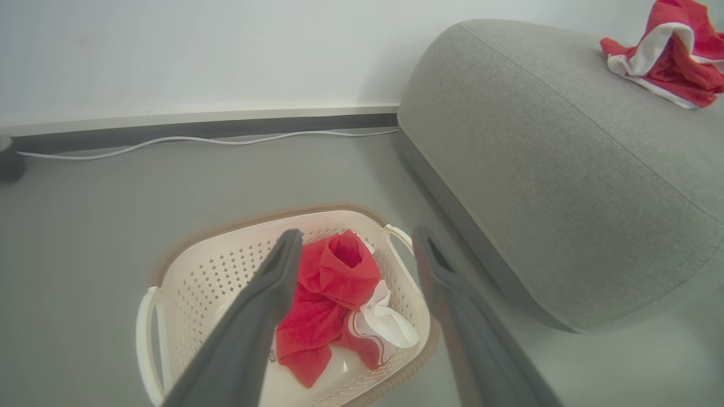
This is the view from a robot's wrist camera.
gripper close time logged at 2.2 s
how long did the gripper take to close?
2.2 s

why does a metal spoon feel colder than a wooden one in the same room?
Metal conducts heat away from your hand faster than wood does.

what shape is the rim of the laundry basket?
It's a rounded oblong, like a rectangle with very soft corners.

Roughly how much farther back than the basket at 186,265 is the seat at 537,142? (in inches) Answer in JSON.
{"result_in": 2.2}

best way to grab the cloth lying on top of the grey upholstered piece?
Pinch a raised fold from above and lift slowly so it doesn't slip out.

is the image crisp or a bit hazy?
It's a bit hazy, with a soft, washed-out look.

